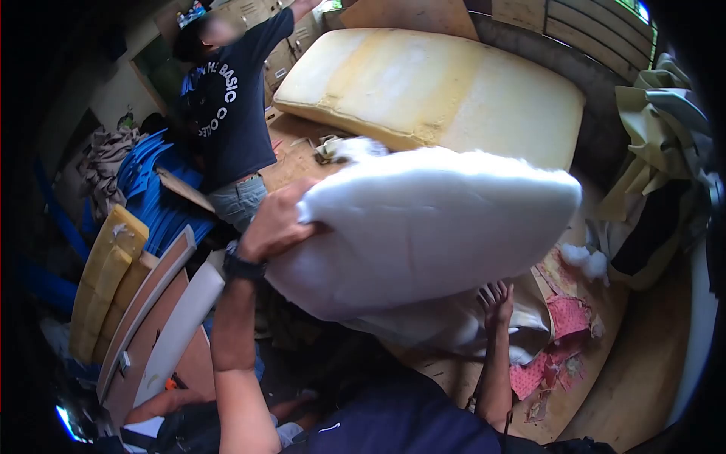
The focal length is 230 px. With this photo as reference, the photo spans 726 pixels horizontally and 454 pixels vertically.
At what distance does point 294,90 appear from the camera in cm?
112.9

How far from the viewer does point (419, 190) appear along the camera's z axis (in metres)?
0.28

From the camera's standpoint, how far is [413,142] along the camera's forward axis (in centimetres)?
78.4

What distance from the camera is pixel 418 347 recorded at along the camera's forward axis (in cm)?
61.5

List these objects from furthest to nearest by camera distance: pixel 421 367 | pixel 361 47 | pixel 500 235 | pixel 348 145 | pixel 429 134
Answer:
pixel 361 47 → pixel 429 134 → pixel 421 367 → pixel 348 145 → pixel 500 235

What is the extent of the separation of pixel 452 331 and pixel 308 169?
0.91m

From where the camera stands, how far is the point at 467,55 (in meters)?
0.69

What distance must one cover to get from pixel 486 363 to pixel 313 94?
1.36m

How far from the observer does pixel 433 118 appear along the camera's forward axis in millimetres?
766

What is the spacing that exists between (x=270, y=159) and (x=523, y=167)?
945mm

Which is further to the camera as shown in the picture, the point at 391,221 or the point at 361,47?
the point at 361,47

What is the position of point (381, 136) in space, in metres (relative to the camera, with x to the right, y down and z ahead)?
(0.043, -0.398, 0.839)

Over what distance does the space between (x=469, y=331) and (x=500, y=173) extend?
48.6 cm

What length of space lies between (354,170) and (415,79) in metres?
0.80

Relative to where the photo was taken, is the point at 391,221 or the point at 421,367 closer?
the point at 391,221

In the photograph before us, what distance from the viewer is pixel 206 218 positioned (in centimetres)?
160.0

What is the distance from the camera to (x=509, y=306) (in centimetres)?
49.3

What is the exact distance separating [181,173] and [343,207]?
2.69 metres

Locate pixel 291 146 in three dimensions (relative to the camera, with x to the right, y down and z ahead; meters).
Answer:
(-0.440, -0.518, 1.175)

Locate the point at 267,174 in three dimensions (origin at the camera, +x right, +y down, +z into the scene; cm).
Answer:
(-54.9, -34.5, 111.8)

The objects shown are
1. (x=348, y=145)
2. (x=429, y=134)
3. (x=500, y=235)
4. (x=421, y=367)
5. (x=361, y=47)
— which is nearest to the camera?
(x=500, y=235)

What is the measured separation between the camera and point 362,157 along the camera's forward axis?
334 millimetres

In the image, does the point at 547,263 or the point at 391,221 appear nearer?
the point at 391,221
